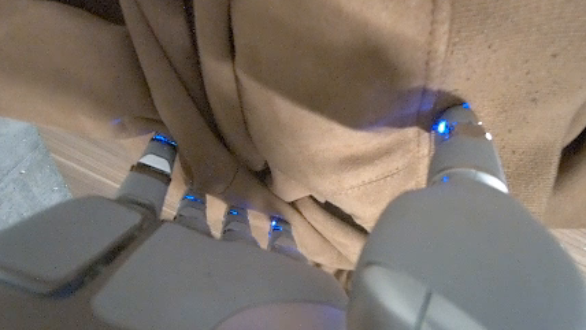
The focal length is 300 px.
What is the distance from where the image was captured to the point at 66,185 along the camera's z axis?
19.91 inches

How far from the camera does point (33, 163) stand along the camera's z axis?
0.452 metres

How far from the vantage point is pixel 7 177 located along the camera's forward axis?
42.6cm

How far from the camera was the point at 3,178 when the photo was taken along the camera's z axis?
423mm

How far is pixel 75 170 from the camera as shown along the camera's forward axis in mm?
459

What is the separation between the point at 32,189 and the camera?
464mm
